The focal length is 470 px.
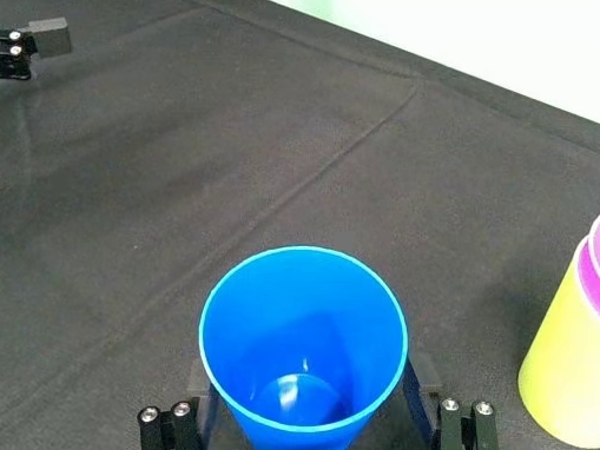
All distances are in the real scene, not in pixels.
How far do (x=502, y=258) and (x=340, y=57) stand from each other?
24.3cm

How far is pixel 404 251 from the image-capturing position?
271 mm

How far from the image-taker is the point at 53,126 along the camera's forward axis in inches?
13.69

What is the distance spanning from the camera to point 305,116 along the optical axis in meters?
0.36

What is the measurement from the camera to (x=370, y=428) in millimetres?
203

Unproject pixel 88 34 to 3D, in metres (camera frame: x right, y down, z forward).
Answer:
(-0.211, -0.190, 0.450)

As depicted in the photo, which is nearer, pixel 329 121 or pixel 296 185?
pixel 296 185

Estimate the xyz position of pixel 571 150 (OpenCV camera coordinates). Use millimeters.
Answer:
(192, -53, 333)

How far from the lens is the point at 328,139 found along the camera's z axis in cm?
34.1

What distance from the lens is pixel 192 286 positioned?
0.25m

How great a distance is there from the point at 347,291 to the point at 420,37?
2.103ft

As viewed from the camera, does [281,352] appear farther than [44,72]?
No

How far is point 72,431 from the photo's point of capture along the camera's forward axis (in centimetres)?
19.9

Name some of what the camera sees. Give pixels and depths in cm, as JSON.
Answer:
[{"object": "blue cup", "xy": [302, 337], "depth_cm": 19.8}]

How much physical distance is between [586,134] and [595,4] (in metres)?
0.30

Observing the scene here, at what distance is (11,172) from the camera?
0.31 m

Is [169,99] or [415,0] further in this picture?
[415,0]

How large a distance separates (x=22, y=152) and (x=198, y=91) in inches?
5.60
